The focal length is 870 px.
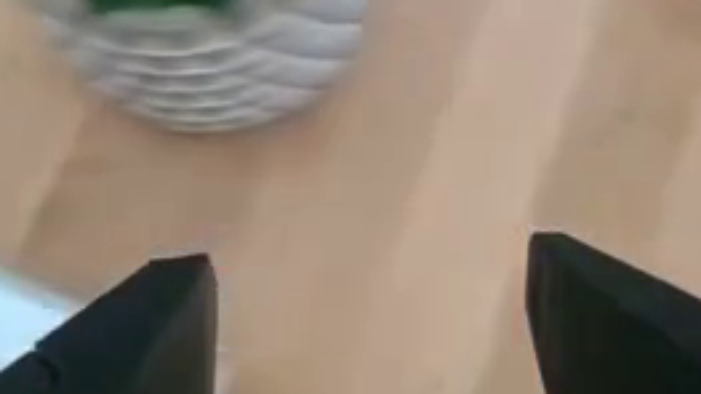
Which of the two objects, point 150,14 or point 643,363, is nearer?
point 643,363

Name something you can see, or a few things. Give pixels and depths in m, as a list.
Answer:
- plant pot [198, 27]: 0.239 m

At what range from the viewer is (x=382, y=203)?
0.350 m

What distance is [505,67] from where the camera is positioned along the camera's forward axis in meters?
0.363

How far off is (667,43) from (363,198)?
0.144m

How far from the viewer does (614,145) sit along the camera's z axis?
0.357 metres

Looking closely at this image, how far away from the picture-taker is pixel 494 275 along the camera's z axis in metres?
0.345

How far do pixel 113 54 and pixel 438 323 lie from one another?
0.531 ft

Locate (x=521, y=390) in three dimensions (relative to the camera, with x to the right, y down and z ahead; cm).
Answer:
(6.3, 7.1, 33.6)

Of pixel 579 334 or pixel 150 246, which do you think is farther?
pixel 150 246

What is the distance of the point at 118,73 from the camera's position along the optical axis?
27.8cm

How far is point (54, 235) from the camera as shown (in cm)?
34.4

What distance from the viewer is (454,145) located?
1.166 ft

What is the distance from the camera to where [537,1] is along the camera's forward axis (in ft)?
1.211

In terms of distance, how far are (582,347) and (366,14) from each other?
290 millimetres

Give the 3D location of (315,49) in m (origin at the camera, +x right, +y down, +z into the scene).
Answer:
(-0.013, -0.052, 0.300)

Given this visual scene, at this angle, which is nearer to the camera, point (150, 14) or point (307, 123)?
point (150, 14)

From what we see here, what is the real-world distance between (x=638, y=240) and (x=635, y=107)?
5.5 centimetres
